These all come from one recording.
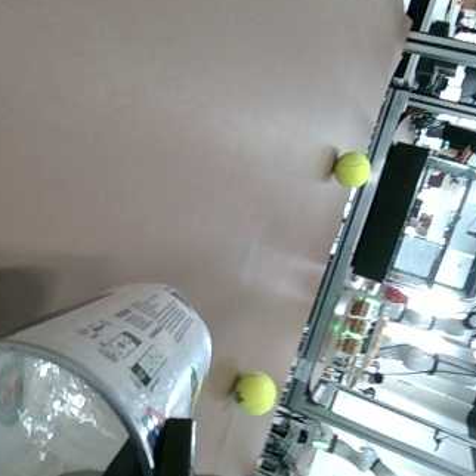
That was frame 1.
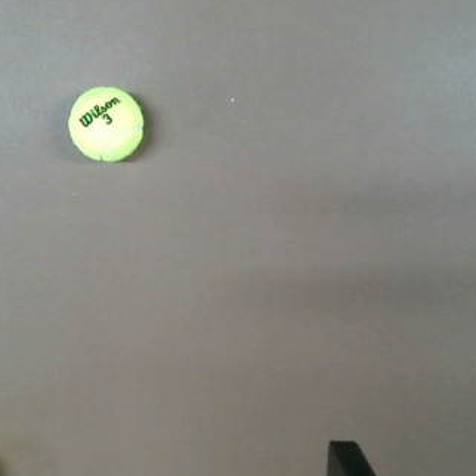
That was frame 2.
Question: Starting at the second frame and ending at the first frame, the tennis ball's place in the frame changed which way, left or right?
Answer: right

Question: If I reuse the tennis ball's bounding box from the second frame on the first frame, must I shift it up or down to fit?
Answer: down

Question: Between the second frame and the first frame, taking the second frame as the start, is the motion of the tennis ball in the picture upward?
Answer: no

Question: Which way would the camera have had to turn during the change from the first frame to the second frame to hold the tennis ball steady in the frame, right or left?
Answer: left

